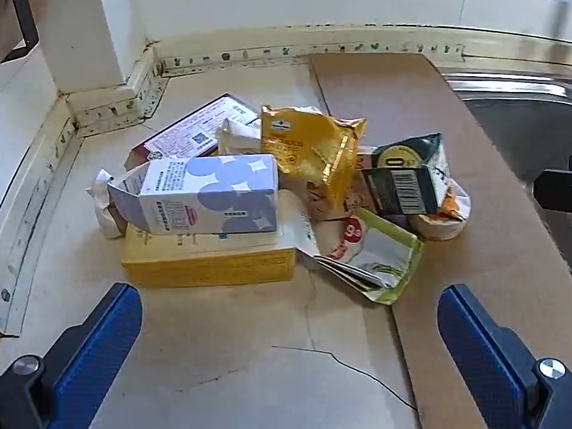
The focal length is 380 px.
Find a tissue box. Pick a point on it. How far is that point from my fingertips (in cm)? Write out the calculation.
Where the fingertips would meet: pixel (284, 283), depth ≈ 13.1 cm
Tissue box: pixel (200, 193), depth ≈ 21.6 cm
Forward = object depth - fingertip depth = 21.6 - 13.1 = 8.5 cm
Right of the fingertips ≈ -4.9 cm
Down from the fingertips ≈ -3.0 cm
Total distance = √(forward² + right² + down²) = √(8.5² + (-4.9)² + (-3.0)²) = 10.3 cm
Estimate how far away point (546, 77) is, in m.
0.47
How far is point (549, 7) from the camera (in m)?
0.44
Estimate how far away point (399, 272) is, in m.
0.24
